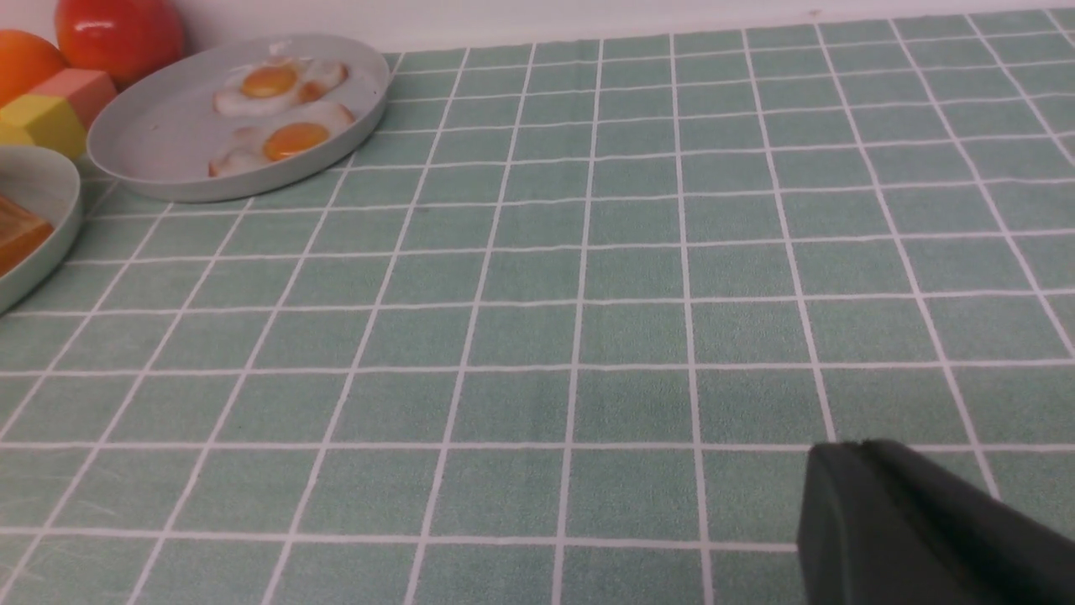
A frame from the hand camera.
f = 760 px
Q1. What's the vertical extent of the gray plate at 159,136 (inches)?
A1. Around 0.7 inches

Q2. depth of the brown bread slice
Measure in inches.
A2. Around 15.7 inches

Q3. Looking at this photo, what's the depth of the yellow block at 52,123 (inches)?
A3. Around 18.6 inches

